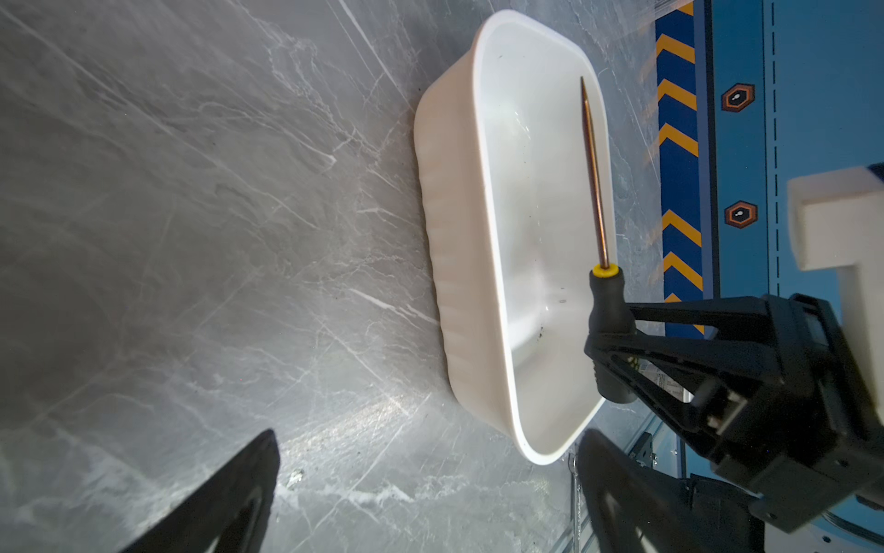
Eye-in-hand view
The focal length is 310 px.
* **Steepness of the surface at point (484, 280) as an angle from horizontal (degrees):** 79°
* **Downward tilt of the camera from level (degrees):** 47°
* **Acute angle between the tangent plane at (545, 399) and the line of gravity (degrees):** 7°
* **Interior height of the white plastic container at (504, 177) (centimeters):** 6.3 cm
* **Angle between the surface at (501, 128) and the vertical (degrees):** 86°
